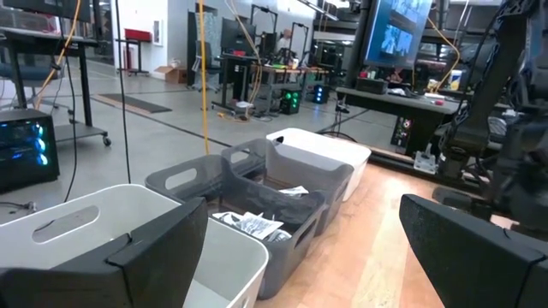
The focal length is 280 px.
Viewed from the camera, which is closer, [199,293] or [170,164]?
[199,293]

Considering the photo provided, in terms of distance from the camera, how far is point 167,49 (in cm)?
451.2

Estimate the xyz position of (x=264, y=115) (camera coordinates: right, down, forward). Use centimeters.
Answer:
(-16.1, -55.2, 367.0)

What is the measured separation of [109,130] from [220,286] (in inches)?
109.13

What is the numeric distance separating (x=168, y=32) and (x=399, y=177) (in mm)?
4735

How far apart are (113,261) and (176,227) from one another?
0.87 inches

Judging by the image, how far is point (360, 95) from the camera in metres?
1.108

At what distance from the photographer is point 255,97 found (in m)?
3.692

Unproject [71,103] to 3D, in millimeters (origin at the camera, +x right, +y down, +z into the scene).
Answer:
(-2130, -551, 2851)

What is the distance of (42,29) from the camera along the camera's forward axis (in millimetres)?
1999

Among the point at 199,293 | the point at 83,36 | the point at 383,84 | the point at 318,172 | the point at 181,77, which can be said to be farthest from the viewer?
the point at 181,77

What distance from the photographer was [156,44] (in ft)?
14.938

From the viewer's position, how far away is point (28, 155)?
1579 millimetres

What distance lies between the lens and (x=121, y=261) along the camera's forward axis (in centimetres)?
6.0

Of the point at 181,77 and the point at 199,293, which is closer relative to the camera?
the point at 199,293

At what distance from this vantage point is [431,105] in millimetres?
1022

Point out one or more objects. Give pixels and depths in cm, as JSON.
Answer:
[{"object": "bins", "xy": [282, 183], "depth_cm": 53.8}]

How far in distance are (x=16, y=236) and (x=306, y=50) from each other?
4.462 metres
